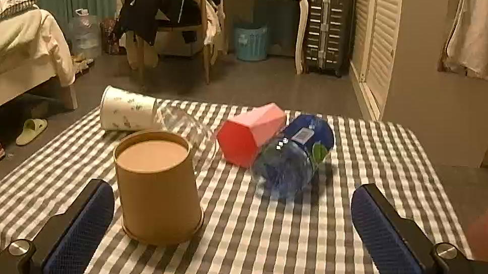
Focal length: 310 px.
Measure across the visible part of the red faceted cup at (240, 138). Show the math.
Physical span ≈ 10.0 cm
Edges: (224, 158), (270, 103)
Apparent span = √((270 - 224)² + (158 - 103)²) = 72 px
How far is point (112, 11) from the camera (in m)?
3.051
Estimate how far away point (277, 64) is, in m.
2.473
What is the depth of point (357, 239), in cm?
26.6
